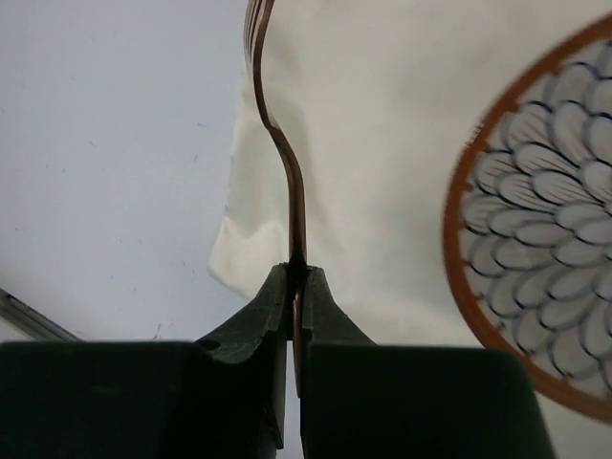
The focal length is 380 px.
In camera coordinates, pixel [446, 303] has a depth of 24.5 cm.
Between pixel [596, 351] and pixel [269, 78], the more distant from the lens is pixel [269, 78].
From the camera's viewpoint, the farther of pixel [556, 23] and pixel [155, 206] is pixel [155, 206].
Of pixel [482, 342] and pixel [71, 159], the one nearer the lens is pixel [482, 342].
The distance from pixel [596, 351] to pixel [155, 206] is 33.0 cm.
